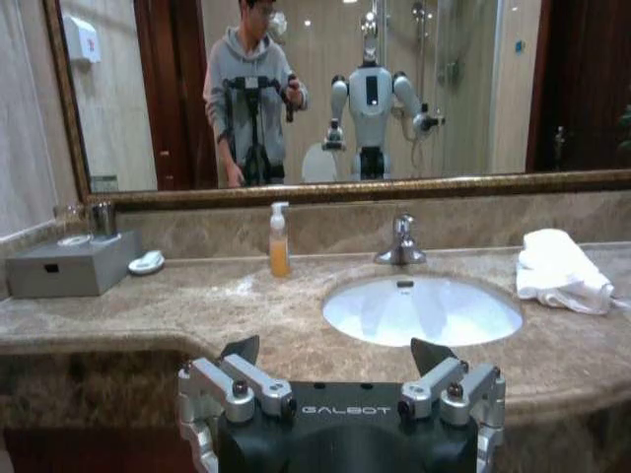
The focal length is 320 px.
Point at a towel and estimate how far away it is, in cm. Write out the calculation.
Pixel: (557, 271)
Endpoints: (558, 306), (573, 241)
Size in pixels = √((573 - 558)² + (306 - 241)²) = 67 px
Real size ≈ 11.7 cm
Depth = focal length × real size / size in pixels = 320 × 11.7 / 67 = 55.9 cm
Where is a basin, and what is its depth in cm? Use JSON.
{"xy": [423, 308], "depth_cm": 73.7}
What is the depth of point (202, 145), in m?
1.895
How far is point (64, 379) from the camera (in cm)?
61.9
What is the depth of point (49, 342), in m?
0.583
